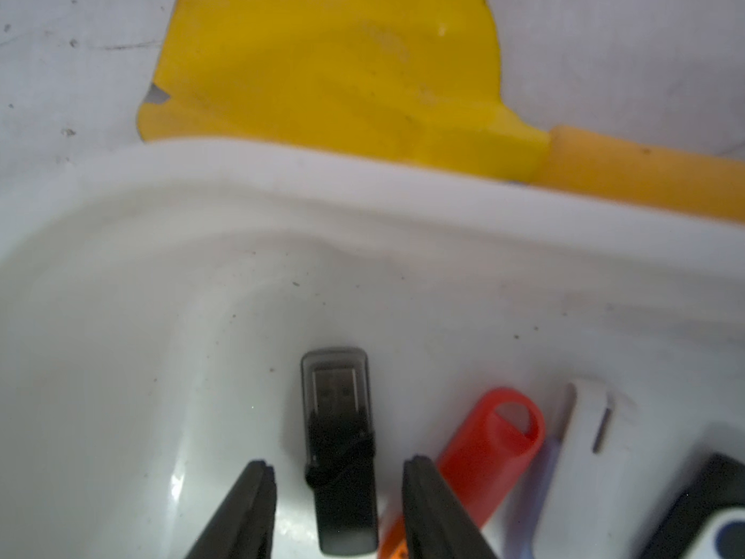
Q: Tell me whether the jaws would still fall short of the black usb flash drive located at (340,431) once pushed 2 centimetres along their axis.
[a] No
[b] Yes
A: a
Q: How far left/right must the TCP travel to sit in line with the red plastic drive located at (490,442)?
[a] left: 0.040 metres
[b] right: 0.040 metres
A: b
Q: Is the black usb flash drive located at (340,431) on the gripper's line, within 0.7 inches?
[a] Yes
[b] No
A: a
